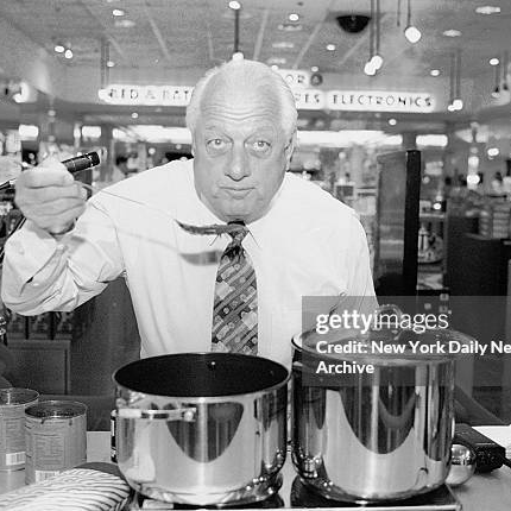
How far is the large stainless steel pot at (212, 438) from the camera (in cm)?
85.5
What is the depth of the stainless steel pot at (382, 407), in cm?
90.2
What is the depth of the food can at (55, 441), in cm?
116.0
